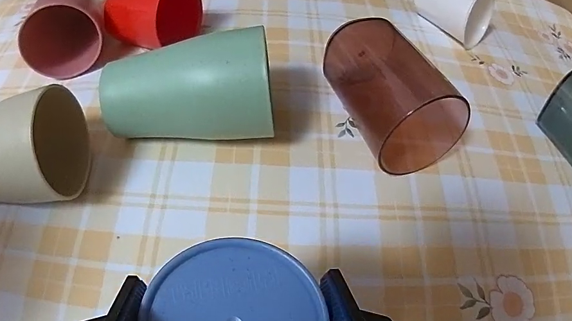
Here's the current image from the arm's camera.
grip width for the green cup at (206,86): 5.9 centimetres
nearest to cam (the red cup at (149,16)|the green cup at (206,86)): the green cup
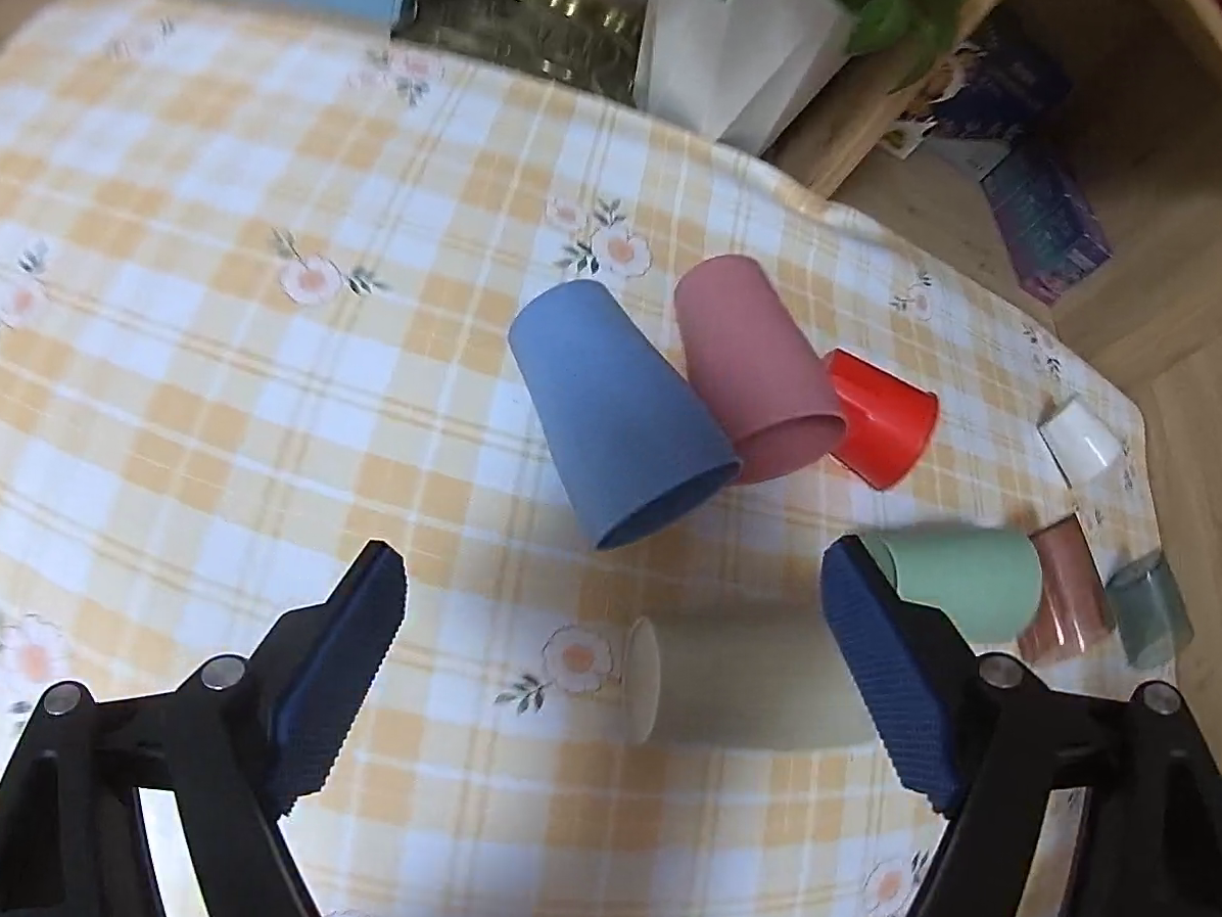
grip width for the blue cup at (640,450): 6.1 centimetres
